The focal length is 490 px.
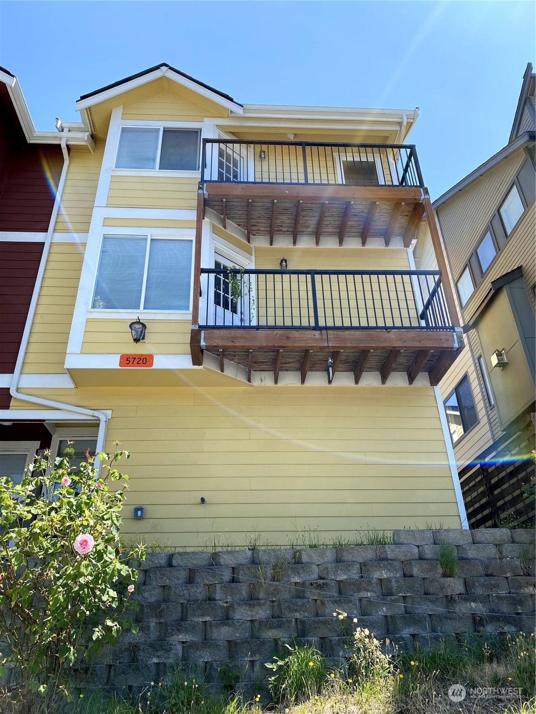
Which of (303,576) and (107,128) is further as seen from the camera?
(107,128)

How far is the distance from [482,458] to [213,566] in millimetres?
8526

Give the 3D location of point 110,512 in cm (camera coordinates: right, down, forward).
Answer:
(-139, 138, 430)

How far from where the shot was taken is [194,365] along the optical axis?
743cm

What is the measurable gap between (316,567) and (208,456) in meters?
2.71

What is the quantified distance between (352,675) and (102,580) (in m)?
2.50

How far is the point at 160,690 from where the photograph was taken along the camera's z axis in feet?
14.4

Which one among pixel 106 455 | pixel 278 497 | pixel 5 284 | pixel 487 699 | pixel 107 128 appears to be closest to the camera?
pixel 487 699

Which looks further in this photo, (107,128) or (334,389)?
(107,128)

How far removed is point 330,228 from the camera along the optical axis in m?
9.61

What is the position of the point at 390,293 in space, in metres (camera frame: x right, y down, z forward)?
(2.38, -1.23, 9.50)

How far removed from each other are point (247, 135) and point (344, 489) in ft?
24.9

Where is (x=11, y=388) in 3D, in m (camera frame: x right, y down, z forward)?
(-4.09, 0.51, 7.77)

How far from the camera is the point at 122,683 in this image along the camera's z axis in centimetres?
457

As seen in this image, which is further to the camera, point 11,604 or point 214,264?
point 214,264

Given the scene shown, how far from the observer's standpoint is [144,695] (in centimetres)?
445

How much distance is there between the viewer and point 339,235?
967 centimetres

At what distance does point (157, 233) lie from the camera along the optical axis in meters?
8.70

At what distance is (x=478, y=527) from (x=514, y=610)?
686cm

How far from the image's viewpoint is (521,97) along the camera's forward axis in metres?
11.4

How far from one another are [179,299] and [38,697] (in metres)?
5.56

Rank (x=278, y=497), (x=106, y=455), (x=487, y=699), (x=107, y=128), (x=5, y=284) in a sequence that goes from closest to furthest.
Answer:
(x=487, y=699) → (x=106, y=455) → (x=278, y=497) → (x=5, y=284) → (x=107, y=128)

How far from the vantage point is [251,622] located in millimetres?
5012
